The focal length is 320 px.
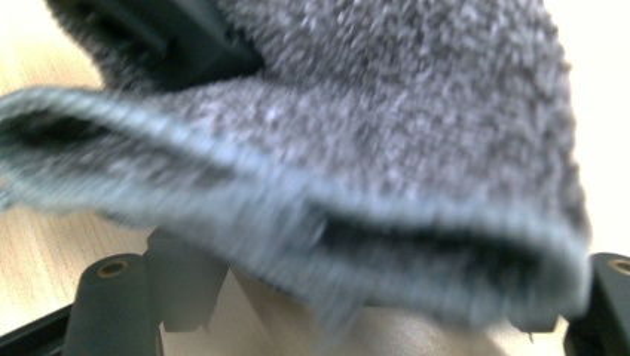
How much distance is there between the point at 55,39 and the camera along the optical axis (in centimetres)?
15.9

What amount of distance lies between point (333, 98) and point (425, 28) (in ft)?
0.07

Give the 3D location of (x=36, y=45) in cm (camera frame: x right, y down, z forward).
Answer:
(-13.6, -6.5, 15.7)

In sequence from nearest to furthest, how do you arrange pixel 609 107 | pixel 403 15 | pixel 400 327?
pixel 403 15 < pixel 400 327 < pixel 609 107

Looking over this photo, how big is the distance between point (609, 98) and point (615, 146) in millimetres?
25

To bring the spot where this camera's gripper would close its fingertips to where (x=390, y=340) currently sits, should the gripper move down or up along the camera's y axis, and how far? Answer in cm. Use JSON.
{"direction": "down", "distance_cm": 3.9}

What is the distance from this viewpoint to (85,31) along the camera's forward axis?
0.07 metres

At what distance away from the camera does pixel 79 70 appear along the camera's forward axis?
0.15 meters

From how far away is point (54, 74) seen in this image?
5.75 inches

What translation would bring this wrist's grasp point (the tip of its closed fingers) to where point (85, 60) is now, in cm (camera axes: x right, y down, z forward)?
(-11.7, -6.2, 3.9)

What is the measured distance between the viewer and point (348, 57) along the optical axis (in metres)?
0.07

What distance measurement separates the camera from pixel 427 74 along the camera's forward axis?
0.07m

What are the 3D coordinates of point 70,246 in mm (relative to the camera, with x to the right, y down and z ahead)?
(-80, 23, 105)

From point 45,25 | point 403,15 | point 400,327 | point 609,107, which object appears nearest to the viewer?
point 403,15

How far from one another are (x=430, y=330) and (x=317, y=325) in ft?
0.10

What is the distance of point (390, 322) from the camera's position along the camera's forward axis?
0.301 feet

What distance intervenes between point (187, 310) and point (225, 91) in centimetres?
5.2

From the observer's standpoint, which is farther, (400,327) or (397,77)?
(400,327)

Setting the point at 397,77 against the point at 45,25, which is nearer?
the point at 397,77

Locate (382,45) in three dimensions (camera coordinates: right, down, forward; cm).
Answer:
(1.4, -2.7, 6.5)

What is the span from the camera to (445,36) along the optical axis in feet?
0.20

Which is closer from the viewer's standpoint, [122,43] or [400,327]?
[122,43]

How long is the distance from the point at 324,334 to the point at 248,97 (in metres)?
0.07

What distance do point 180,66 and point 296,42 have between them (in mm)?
25

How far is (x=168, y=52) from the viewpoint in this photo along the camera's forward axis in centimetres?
6.6

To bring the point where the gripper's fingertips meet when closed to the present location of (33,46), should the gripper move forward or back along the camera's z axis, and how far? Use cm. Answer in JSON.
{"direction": "forward", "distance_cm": 4.4}

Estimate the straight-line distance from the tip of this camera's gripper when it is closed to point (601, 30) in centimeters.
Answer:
15.6
